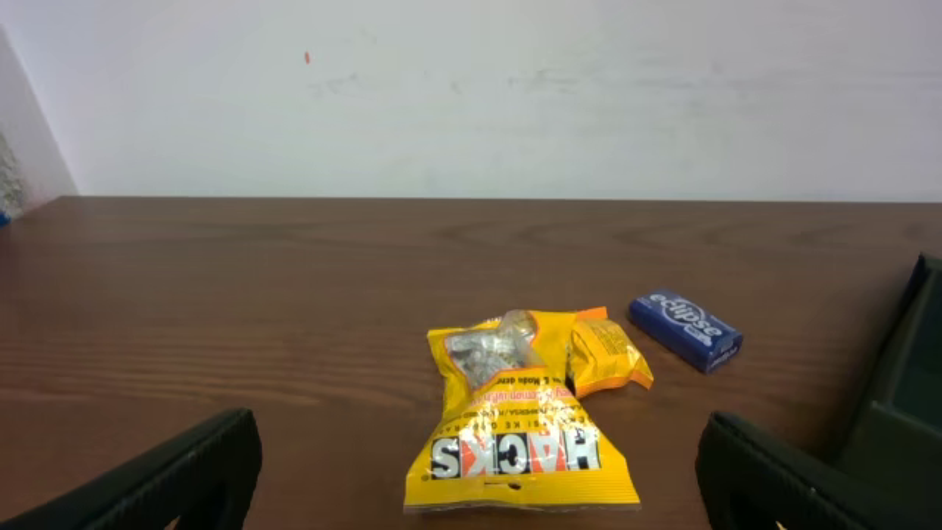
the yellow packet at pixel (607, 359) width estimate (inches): 2
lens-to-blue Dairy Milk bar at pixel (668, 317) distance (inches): 14
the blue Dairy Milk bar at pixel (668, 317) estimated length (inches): 3
